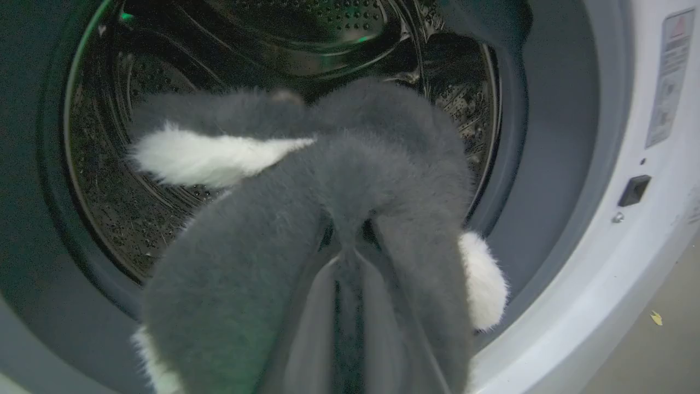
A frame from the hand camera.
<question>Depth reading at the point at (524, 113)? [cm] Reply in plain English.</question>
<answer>The camera is 16.6 centimetres from the point at (524, 113).</answer>
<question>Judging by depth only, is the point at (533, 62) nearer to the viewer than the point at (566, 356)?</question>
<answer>Yes.</answer>
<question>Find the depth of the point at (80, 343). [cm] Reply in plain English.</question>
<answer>It's about 13.3 centimetres away.</answer>
